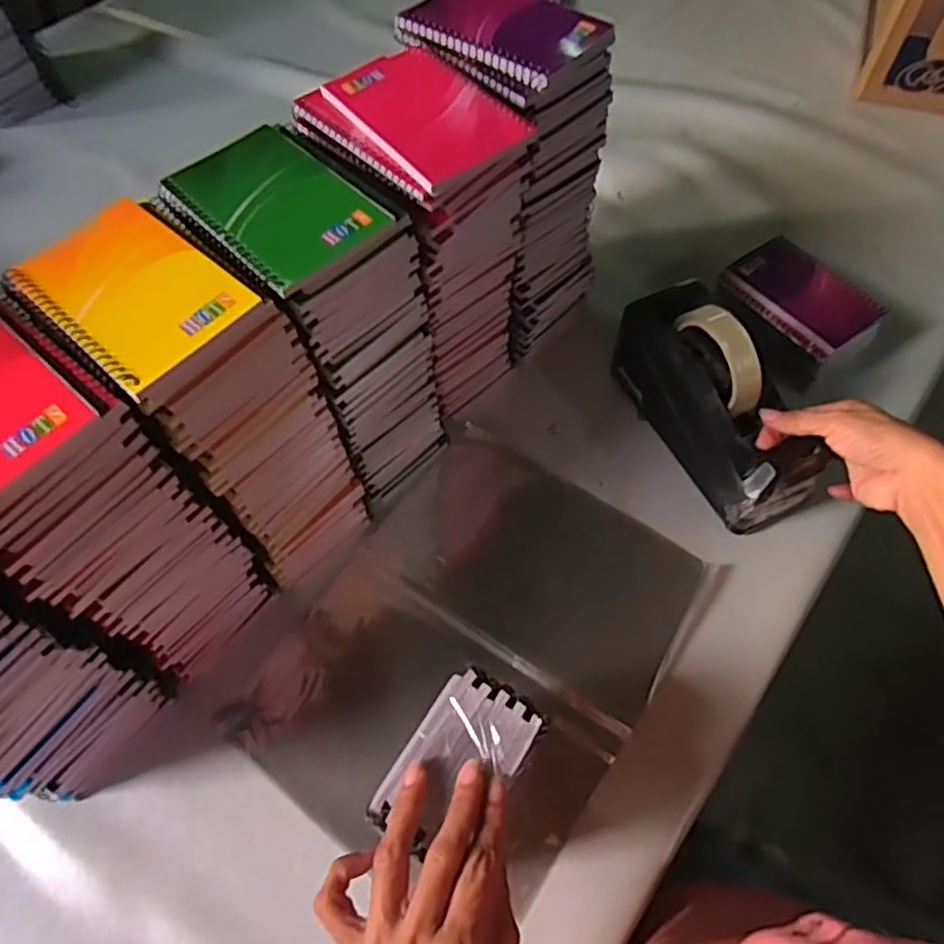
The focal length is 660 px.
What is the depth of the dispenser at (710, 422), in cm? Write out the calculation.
Edges: (640, 298), (790, 513)
True size ≈ 21.6 cm
Size in pixels = √((790 - 640)² + (513 - 298)²) = 262 px
Depth = focal length × true size / size in pixels = 660 × 21.6 / 262 = 54.4 cm
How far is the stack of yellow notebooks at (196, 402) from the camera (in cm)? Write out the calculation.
Edges: (76, 229), (356, 534)
True size ≈ 28.7 cm
Size in pixels = √((356 - 76)² + (534 - 229)²) = 414 px
Depth = focal length × true size / size in pixels = 660 × 28.7 / 414 = 45.8 cm
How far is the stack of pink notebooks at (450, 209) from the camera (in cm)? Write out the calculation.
Edges: (352, 69), (506, 373)
True size ≈ 27.3 cm
Size in pixels = √((506 - 352)² + (373 - 69)²) = 341 px
Depth = focal length × true size / size in pixels = 660 × 27.3 / 341 = 52.8 cm
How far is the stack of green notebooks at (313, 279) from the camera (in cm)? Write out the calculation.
Edges: (229, 143), (445, 442)
True size ≈ 27.7 cm
Size in pixels = √((445 - 229)² + (442 - 143)²) = 369 px
Depth = focal length × true size / size in pixels = 660 × 27.7 / 369 = 49.5 cm
